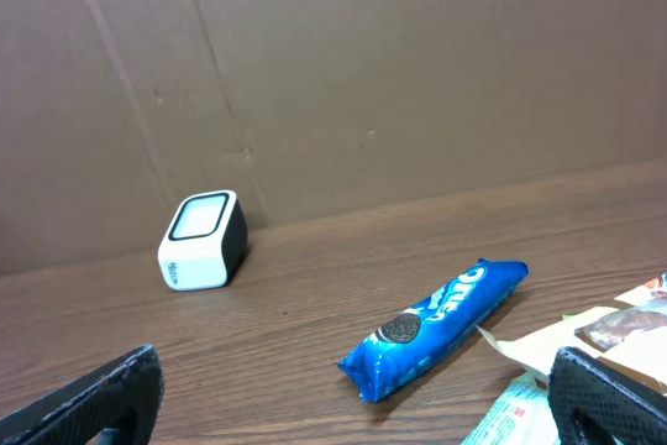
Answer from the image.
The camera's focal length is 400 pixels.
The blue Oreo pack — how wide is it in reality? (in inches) Close to 1.9 in.
